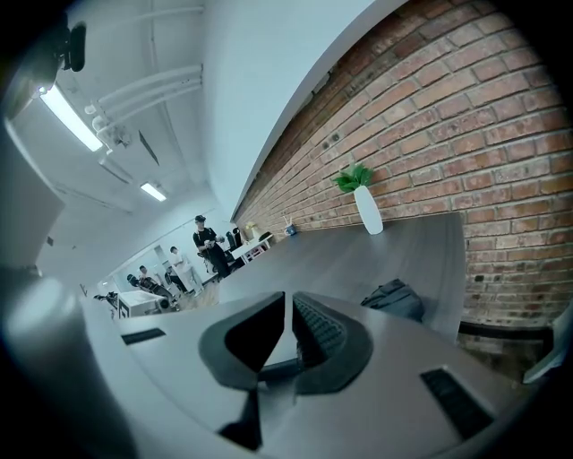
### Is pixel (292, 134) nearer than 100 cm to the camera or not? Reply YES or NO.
YES

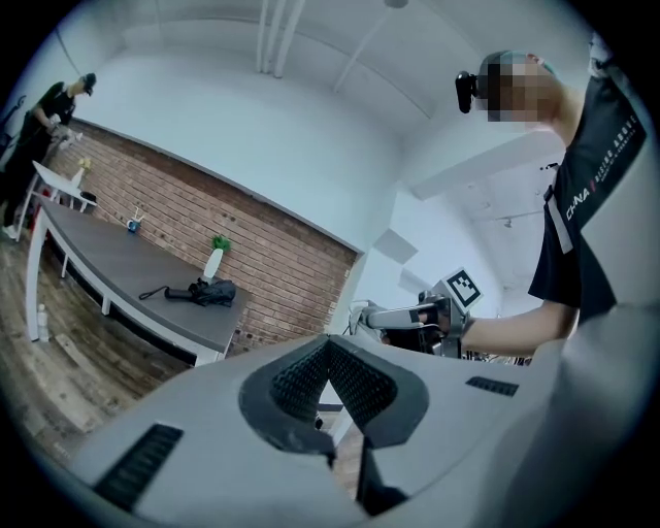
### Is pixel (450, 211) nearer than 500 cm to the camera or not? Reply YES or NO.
YES

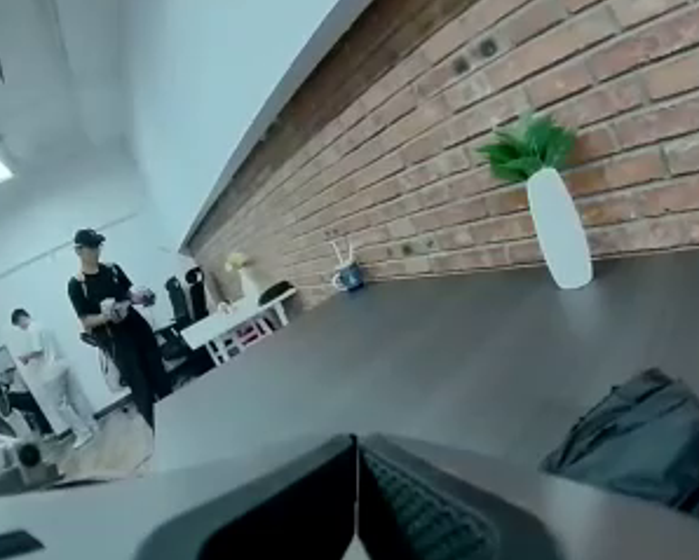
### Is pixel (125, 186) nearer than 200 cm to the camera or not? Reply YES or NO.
NO

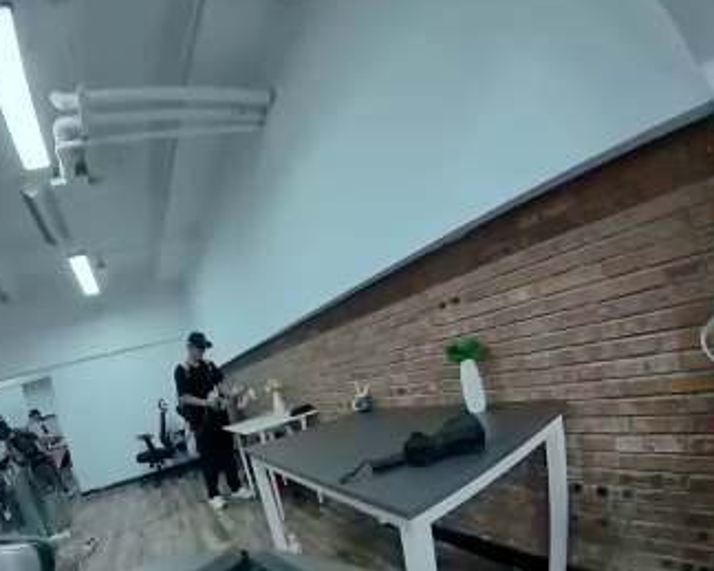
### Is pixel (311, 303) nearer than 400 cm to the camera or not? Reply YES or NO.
YES

